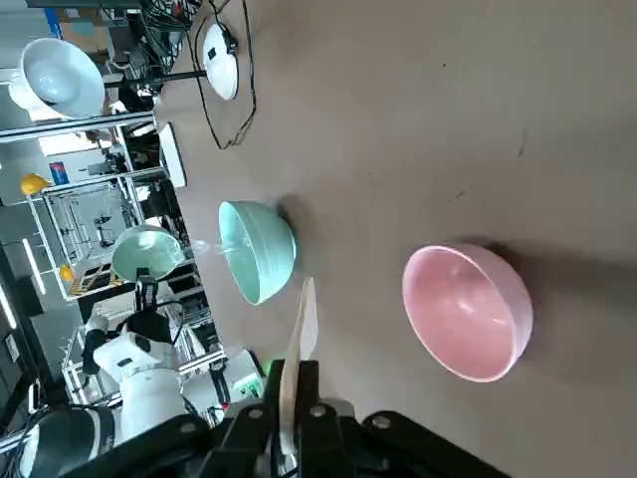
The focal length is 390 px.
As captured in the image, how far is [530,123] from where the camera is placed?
277 millimetres

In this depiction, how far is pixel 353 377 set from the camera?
0.661m

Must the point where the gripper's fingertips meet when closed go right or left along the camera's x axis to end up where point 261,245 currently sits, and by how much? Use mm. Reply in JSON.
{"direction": "left", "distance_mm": 86}

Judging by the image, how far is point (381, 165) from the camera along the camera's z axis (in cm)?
43.6

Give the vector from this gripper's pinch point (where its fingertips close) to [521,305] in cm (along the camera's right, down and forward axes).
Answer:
(15.6, -0.7, 12.6)

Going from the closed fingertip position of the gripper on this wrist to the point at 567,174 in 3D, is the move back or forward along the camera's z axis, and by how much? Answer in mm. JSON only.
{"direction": "forward", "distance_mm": 109}

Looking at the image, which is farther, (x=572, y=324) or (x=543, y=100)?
(x=572, y=324)

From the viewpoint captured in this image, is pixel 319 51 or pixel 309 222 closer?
pixel 319 51

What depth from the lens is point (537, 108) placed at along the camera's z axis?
269mm

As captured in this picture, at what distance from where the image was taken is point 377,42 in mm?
387

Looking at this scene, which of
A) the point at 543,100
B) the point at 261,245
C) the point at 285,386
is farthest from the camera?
the point at 261,245

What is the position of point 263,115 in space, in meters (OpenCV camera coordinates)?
(-0.100, -0.223, 0.681)

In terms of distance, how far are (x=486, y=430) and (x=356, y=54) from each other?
0.429 meters

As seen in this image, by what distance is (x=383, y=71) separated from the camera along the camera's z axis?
39.1 centimetres

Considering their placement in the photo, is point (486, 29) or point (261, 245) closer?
point (486, 29)

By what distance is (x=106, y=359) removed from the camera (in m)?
0.569

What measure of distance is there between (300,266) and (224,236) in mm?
172

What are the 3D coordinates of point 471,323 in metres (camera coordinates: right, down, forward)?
(0.141, 0.077, 0.359)

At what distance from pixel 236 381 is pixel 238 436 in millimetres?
1215

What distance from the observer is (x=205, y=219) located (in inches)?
53.29

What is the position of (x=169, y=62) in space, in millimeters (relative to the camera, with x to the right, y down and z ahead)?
(-462, -550, 1179)

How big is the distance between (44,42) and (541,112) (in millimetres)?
640

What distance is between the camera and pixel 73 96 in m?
0.587

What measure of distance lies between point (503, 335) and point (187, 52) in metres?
0.988

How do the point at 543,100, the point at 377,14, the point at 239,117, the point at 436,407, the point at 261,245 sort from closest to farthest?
the point at 543,100
the point at 377,14
the point at 436,407
the point at 261,245
the point at 239,117

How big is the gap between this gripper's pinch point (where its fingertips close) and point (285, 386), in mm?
34

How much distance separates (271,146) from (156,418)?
46.5 cm
